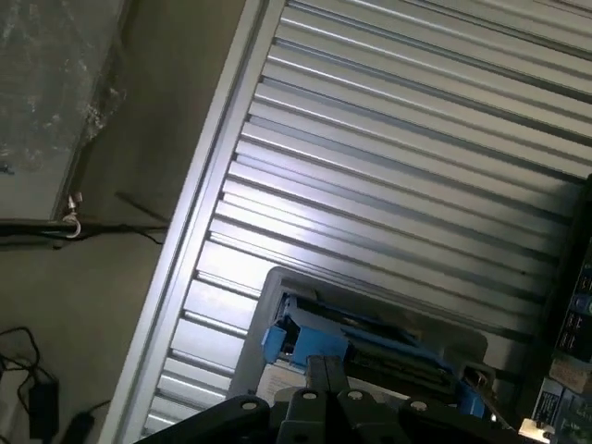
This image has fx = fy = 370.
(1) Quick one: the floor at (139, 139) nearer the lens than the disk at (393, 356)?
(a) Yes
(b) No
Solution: b
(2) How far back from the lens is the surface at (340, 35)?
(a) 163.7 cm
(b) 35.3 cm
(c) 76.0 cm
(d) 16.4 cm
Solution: b
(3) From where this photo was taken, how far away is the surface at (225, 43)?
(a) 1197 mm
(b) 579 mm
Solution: a
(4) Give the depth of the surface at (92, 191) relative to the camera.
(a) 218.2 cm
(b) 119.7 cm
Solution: b
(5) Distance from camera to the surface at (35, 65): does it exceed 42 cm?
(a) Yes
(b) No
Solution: a
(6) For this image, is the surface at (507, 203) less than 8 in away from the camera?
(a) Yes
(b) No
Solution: b
